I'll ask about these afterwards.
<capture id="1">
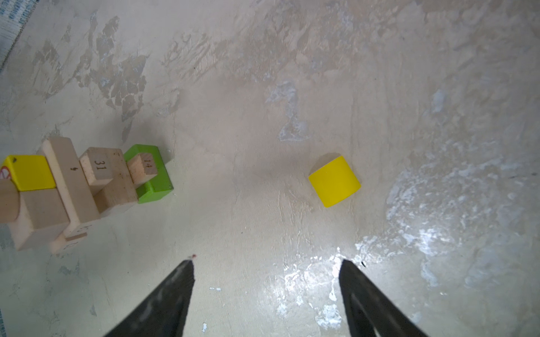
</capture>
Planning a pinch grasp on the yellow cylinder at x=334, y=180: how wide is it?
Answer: 34 mm
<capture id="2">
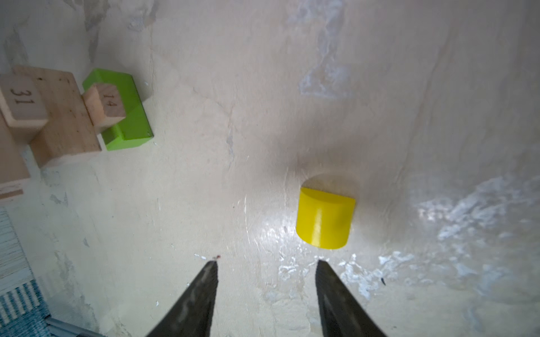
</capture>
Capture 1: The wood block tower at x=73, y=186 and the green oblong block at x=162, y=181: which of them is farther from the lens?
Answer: the green oblong block
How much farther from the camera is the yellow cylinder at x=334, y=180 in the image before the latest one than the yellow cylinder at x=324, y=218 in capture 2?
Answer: 41 mm
